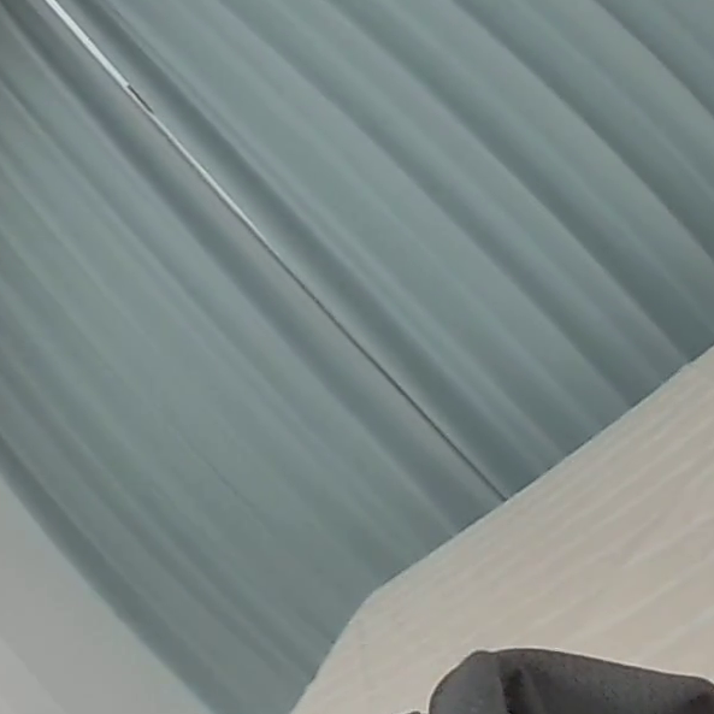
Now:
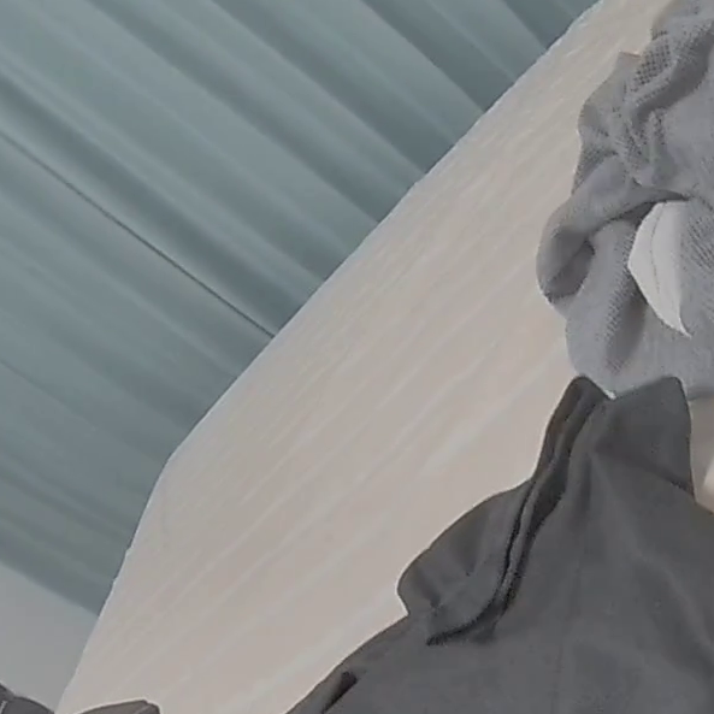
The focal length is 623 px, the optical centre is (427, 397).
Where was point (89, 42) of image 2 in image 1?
[364, 179]
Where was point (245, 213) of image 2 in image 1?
[488, 369]
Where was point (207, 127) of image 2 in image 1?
[467, 279]
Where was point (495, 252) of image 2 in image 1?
out of view
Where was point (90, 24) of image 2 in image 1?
[368, 162]
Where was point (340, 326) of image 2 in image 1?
[613, 509]
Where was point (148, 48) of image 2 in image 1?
[421, 194]
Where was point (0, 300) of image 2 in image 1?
[225, 405]
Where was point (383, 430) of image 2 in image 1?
out of view
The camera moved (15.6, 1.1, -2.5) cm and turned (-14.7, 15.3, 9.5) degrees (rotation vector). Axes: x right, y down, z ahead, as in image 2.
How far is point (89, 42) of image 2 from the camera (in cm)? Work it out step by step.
In image 1: (364, 179)
Lens distortion: too large to triangulate
Depth by eye ≈ 122.9 cm
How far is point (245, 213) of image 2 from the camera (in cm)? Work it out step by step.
In image 1: (488, 369)
Lens distortion: too large to triangulate
Depth by eye ≈ 148.3 cm
